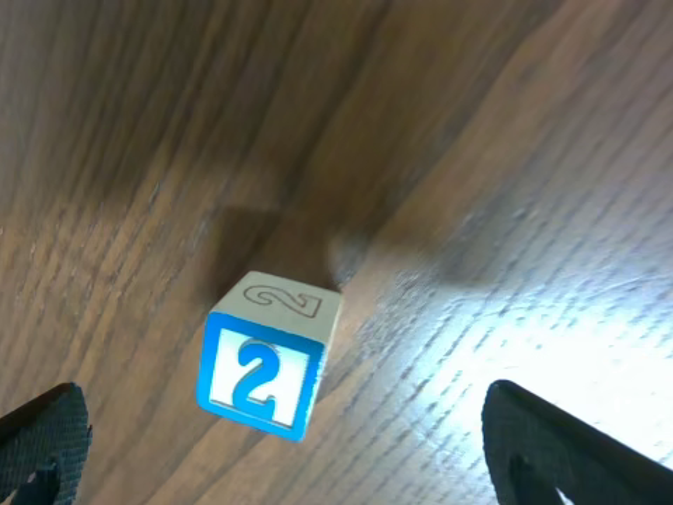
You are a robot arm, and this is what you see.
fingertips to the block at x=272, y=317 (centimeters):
2.3
